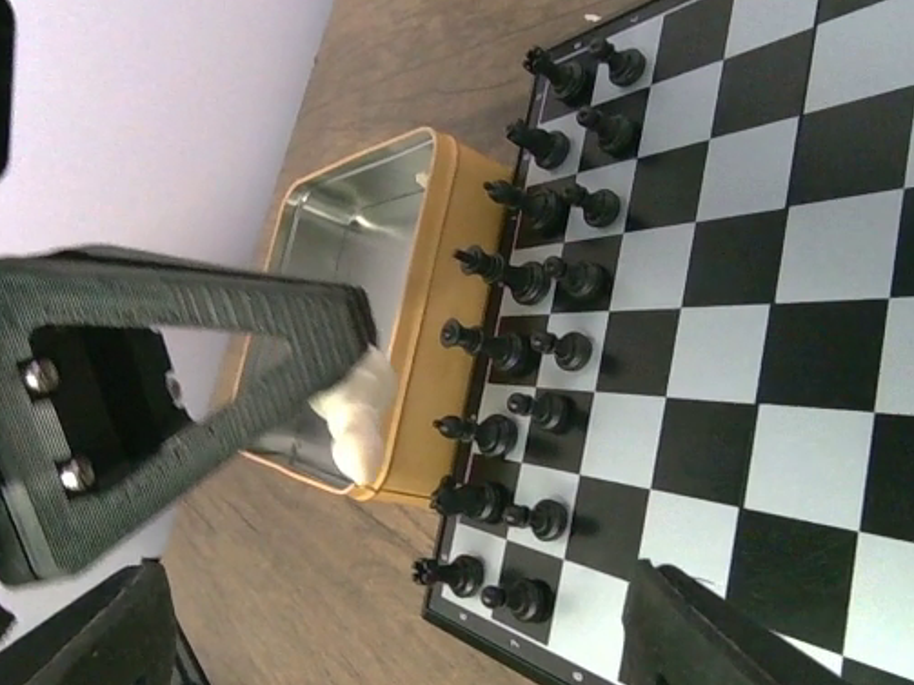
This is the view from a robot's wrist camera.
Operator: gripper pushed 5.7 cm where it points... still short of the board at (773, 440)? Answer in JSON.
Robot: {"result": true}
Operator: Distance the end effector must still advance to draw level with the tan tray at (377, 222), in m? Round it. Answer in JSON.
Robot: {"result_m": 0.40}
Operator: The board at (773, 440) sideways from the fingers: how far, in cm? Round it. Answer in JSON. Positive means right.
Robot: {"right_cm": 11}
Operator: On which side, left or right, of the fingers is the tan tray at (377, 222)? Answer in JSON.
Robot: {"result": "left"}
